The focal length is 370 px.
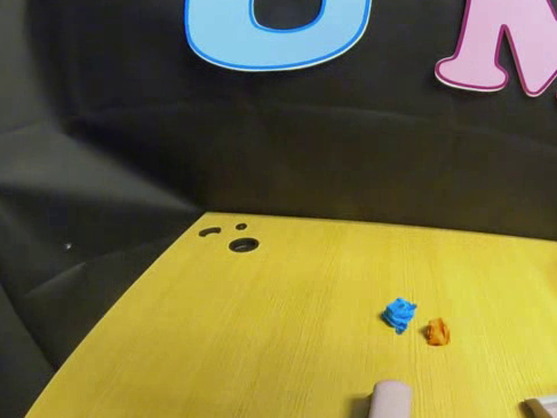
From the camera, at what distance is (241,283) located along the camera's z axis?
1.746 feet

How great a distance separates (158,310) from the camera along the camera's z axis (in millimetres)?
479

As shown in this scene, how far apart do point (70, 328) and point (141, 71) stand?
0.552m

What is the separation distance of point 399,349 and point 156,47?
2.059 ft

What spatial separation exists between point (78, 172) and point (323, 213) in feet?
1.682

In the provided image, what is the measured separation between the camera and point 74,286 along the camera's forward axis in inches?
28.20

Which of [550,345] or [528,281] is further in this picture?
[528,281]

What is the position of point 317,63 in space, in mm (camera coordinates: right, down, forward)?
(45, -246, 504)

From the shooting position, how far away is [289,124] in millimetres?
589

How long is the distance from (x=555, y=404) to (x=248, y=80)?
0.636 meters

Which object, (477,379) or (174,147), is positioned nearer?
(477,379)

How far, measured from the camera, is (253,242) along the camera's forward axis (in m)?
0.659

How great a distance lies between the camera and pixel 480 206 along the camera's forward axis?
592 mm

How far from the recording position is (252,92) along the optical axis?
564 millimetres

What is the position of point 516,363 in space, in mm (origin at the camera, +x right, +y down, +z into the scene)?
(271, 196, 319)

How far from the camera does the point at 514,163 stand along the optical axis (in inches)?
20.74

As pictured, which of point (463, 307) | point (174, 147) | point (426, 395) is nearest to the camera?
point (426, 395)

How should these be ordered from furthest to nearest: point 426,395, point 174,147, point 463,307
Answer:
point 174,147 → point 463,307 → point 426,395

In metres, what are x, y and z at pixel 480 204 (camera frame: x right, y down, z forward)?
(0.360, -0.022, 0.589)

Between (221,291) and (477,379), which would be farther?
(221,291)

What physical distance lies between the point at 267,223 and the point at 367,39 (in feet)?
1.425

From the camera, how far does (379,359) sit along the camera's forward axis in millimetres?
362

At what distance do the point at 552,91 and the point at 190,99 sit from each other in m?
0.576
